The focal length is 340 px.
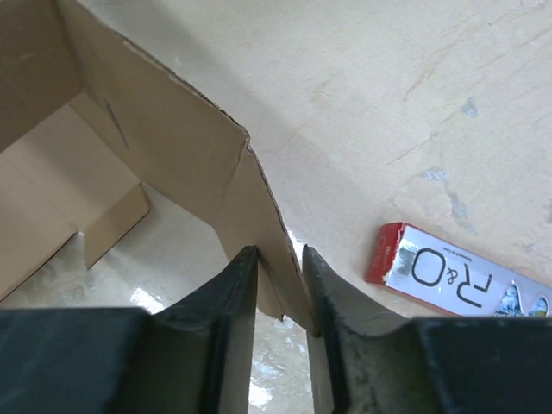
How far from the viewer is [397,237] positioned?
0.24 m

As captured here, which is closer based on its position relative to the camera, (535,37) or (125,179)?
(125,179)

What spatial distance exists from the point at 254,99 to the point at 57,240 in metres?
0.18

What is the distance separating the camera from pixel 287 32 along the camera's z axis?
28.1 cm

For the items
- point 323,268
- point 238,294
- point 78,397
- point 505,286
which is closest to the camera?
point 78,397

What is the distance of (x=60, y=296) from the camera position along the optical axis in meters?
0.25

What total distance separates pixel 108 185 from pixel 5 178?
2.83 inches

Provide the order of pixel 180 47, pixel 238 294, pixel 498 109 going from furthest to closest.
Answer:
pixel 498 109, pixel 180 47, pixel 238 294

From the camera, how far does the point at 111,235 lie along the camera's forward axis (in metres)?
0.25

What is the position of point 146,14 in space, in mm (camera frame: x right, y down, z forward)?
(-109, -157, 266)

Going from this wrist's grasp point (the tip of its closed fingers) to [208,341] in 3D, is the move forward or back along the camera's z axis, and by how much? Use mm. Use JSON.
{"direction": "back", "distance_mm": 96}

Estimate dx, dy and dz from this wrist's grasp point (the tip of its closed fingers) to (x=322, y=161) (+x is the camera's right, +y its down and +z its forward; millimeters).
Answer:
(33, -59, 129)

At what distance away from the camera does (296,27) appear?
0.28 meters

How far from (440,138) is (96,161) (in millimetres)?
282

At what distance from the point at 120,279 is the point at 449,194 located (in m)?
0.28

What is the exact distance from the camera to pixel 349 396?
0.06 metres

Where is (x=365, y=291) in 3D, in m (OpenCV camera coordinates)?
(0.067, 0.064, 0.275)

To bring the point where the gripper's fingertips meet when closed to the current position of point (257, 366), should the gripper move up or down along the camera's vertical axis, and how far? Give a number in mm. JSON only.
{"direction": "down", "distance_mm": 101}

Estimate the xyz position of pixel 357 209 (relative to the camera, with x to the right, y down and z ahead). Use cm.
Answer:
(6.1, -0.3, 27.9)

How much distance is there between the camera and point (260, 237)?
0.485ft

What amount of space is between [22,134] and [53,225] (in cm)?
7.1

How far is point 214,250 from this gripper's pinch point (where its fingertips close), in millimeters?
124

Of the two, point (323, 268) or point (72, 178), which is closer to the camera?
point (323, 268)

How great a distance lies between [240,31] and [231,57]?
2.4 centimetres

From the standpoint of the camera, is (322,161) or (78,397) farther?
(322,161)

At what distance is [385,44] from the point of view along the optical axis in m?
0.29

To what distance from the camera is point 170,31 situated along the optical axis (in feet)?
0.88
